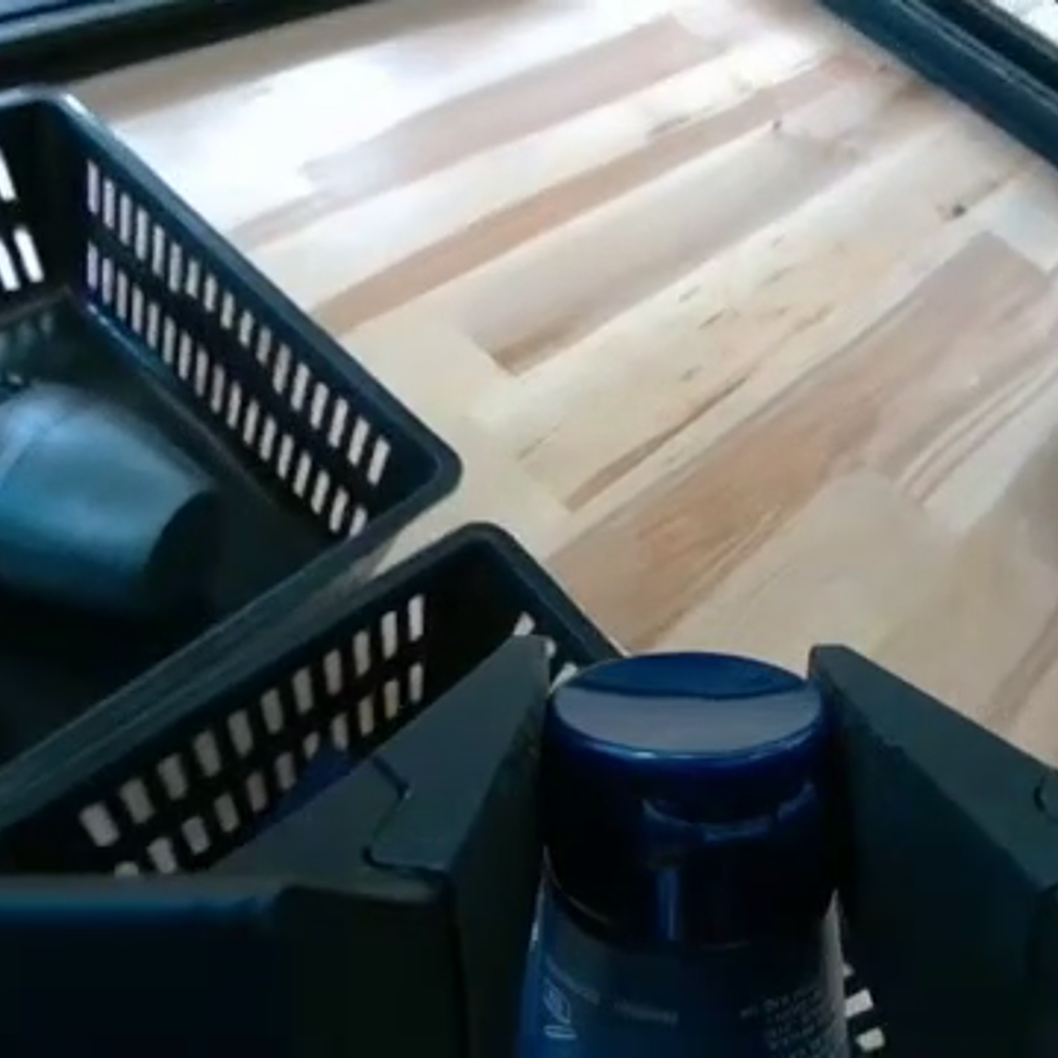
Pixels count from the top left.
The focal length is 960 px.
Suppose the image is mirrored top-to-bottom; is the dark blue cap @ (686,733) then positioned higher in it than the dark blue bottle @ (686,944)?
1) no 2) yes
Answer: 1
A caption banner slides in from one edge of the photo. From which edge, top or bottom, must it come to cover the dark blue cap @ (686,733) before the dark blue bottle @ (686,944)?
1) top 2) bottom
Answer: 1
